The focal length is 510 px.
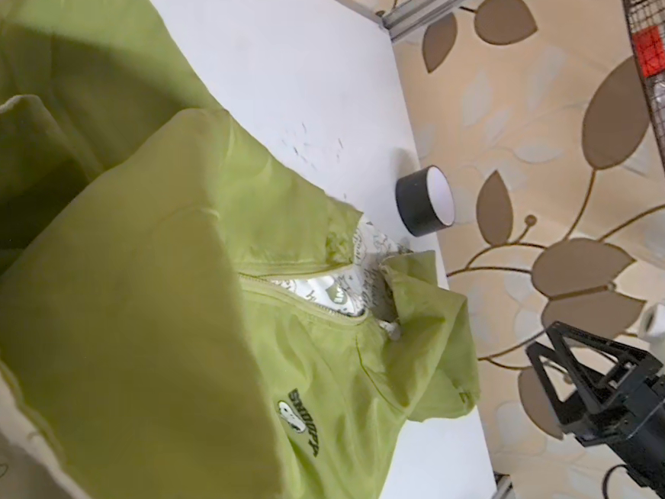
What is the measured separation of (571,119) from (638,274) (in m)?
0.227

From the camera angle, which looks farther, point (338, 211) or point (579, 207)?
point (579, 207)

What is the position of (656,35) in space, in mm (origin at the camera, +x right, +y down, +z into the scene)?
(360, -221, 612)

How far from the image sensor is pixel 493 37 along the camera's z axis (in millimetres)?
833

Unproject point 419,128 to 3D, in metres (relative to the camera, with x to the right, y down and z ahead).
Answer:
(0.147, -0.192, 0.909)

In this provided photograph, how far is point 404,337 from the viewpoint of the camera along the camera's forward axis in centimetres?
58.5

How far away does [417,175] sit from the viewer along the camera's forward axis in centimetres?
72.9

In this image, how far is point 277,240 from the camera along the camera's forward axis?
44.5 cm

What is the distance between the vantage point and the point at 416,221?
28.56 inches

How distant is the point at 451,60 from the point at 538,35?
132 millimetres

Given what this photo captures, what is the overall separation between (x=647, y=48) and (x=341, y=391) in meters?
0.503

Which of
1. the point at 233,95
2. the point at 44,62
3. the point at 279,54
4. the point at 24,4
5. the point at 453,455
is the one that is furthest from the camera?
the point at 453,455

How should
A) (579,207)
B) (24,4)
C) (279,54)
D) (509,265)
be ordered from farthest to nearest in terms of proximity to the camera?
1. (509,265)
2. (579,207)
3. (279,54)
4. (24,4)

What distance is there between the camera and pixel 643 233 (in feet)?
2.397

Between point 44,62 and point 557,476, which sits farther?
point 557,476

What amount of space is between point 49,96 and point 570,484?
842mm

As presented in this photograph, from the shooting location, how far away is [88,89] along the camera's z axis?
1.154 ft

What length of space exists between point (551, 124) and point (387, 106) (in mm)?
245

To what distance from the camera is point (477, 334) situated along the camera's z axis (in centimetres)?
86.4

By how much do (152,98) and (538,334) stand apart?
2.175 feet

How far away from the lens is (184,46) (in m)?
0.466

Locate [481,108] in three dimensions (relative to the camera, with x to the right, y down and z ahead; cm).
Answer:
(23.5, -20.7, 84.9)

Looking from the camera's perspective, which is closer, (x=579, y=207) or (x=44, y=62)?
(x=44, y=62)
